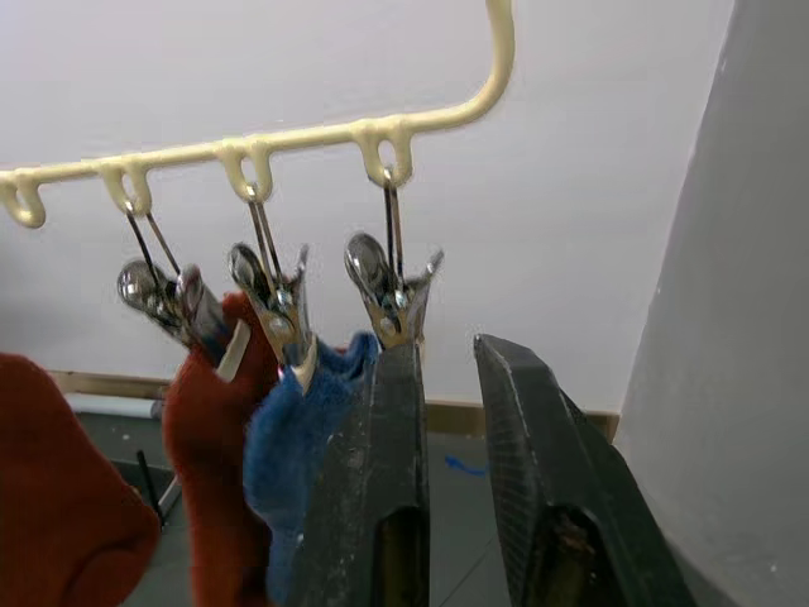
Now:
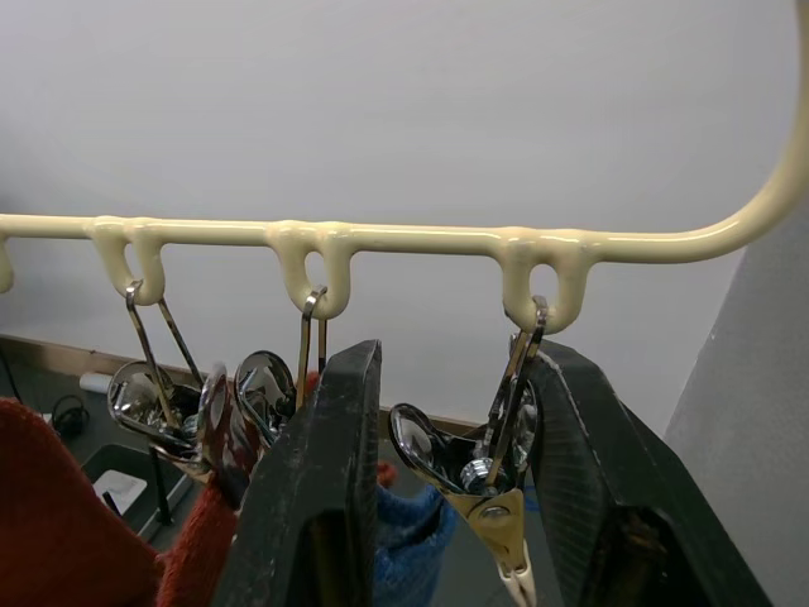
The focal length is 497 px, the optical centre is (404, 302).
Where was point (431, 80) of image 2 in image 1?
[372, 74]
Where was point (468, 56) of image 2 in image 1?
[404, 49]
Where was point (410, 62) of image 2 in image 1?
[350, 59]
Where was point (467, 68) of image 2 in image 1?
[404, 61]
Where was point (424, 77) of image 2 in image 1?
[365, 73]
